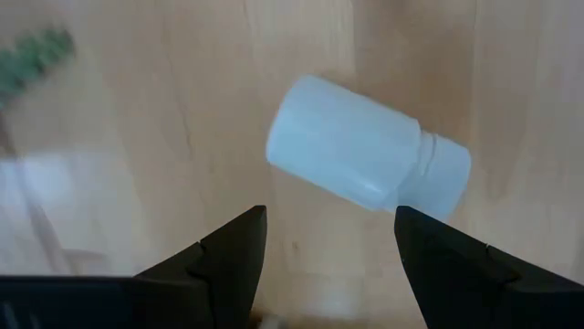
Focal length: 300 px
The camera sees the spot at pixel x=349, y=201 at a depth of 0.16 m.
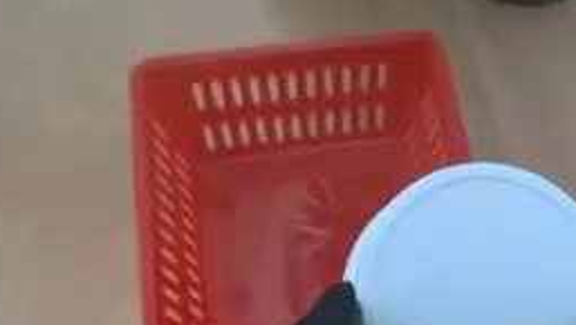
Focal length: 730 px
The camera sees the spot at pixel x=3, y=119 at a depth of 0.33 m.
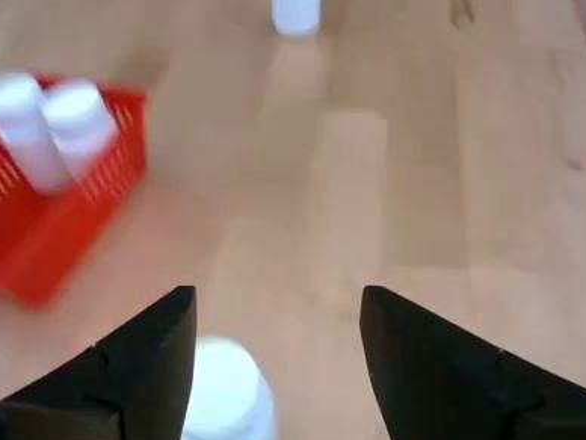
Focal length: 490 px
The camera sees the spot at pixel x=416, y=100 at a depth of 0.38 m.
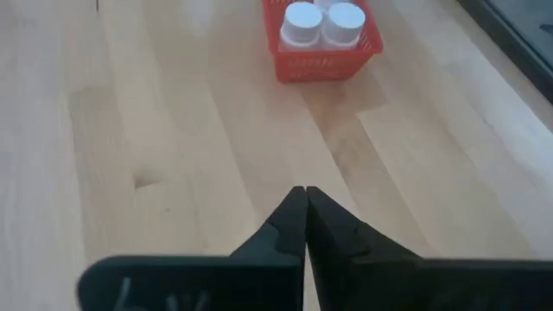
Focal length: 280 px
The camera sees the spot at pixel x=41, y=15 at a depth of 0.35 m.
